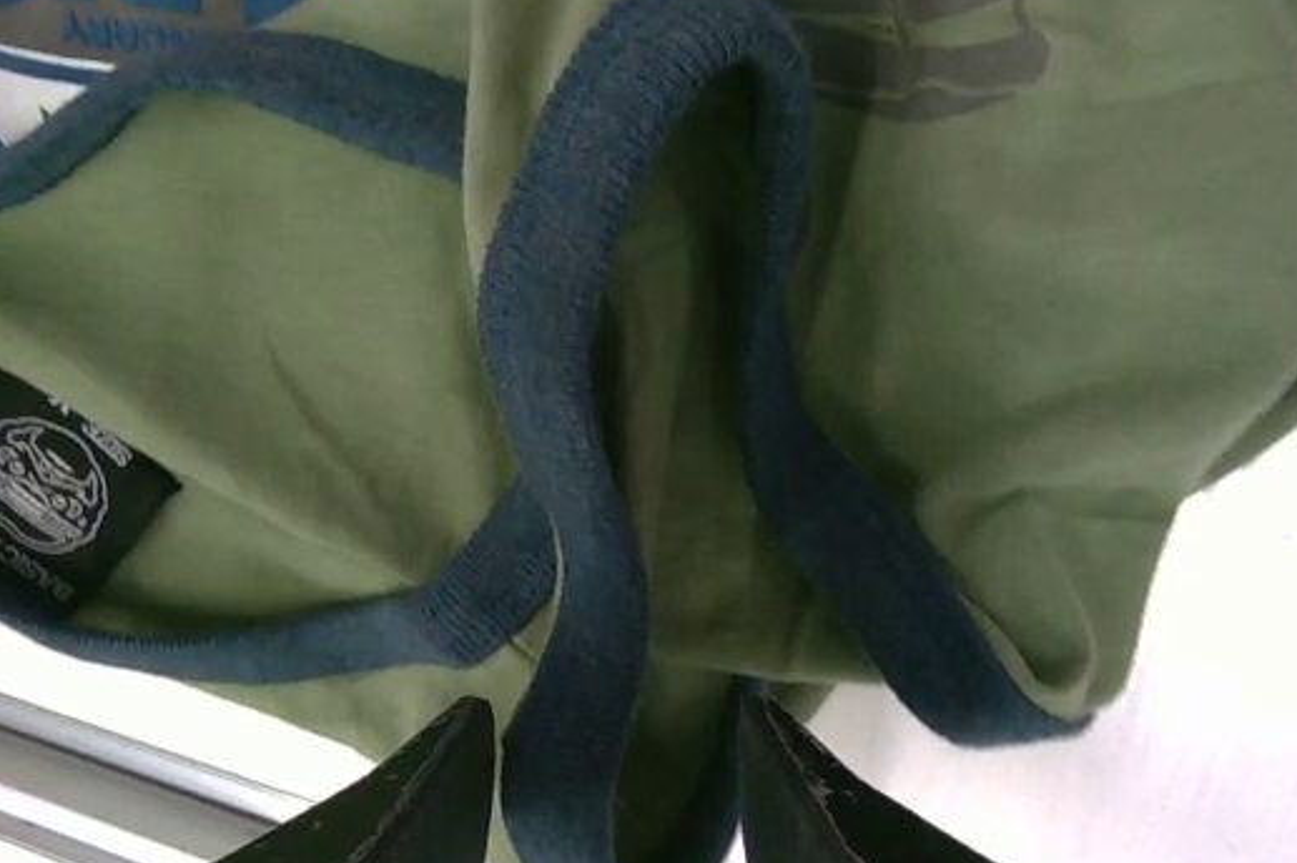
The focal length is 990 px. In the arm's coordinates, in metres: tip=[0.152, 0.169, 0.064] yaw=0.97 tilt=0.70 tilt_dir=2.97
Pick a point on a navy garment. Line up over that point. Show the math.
Navy garment: at (686, 26)
Spot straight below the gripper: (615, 713)
Gap right in the image ≈ 0.017 m
Gap up in the image ≈ 0.086 m
Image right, in the arm's axes = (cos(yaw), sin(yaw)) = (cos(0.97), sin(0.97)) = (0.565, 0.825)
Image up, in the arm's axes = (-sin(yaw), cos(yaw)) = (-0.825, 0.565)
Move = gap right * image right + gap up * image up = 0.017 * (0.565, 0.825) + 0.086 * (-0.825, 0.565) = (-0.061, 0.063) m
Target = tip + move = (0.152, 0.169) + (-0.061, 0.063) = (0.091, 0.232) m
Distance to move = sqrt((-0.061)^2 + 0.063^2) = 0.088 m
Lined up already (within 0.02 m)? 0.088 >= 0.02, so no
